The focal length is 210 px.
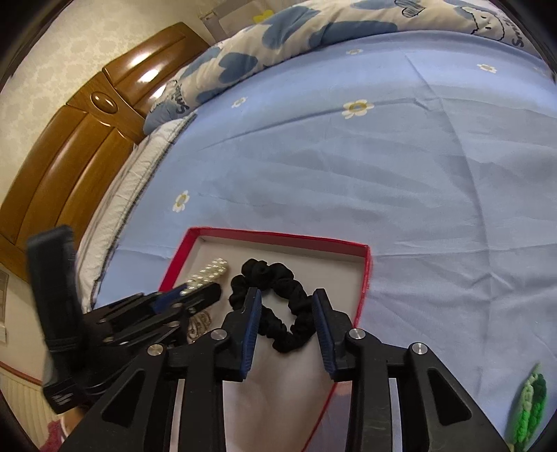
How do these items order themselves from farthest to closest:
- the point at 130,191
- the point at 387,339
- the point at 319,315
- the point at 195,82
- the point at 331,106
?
the point at 195,82 → the point at 130,191 → the point at 331,106 → the point at 387,339 → the point at 319,315

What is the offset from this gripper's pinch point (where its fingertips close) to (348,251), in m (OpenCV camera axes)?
(0.046, -0.027, 0.021)

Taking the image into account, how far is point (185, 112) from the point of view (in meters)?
0.665

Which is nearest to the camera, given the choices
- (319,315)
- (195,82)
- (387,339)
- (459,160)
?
(319,315)

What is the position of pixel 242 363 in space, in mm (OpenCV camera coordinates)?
(-15, 46, 70)

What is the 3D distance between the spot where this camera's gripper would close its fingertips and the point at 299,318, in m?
0.029

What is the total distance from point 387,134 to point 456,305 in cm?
18.8

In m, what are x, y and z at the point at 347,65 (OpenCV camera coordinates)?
(0.136, -0.363, 0.325)

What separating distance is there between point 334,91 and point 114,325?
42.4 centimetres

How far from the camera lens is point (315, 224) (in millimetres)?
195

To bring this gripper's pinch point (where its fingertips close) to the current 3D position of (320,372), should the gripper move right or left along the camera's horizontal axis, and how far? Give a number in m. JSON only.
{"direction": "right", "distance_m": 0.025}

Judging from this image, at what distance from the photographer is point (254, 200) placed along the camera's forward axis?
25.3 centimetres

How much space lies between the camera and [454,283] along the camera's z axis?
0.112 metres

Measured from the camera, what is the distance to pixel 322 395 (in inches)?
4.69

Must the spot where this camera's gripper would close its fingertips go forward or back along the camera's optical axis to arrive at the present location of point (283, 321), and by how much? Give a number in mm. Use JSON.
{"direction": "forward", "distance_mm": 32}

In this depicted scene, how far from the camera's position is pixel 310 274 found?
17.0cm

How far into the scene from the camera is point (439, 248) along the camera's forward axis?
12.9 cm

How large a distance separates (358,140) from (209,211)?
21.6 centimetres

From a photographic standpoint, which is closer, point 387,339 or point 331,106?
point 387,339

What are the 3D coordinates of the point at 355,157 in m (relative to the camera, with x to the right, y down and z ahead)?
(0.077, -0.086, 0.206)

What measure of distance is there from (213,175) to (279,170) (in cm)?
13.5

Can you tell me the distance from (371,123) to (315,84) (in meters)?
0.205

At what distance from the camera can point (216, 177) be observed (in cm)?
32.5

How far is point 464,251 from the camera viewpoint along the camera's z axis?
11.6 centimetres

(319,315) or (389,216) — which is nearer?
(319,315)

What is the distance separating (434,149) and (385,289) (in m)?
0.151
